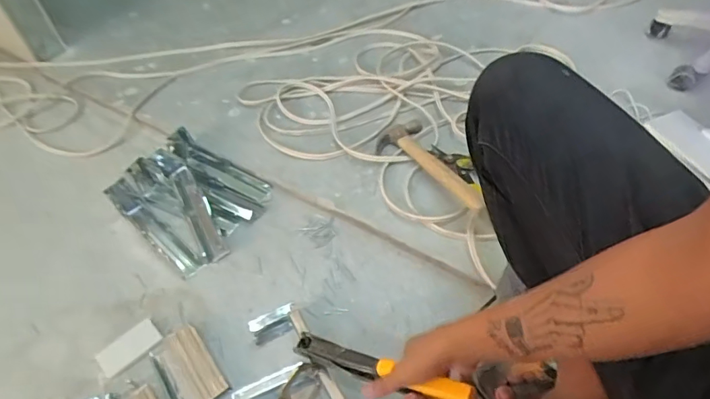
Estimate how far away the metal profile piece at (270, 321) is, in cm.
74.2
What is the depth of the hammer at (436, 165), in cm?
90.2
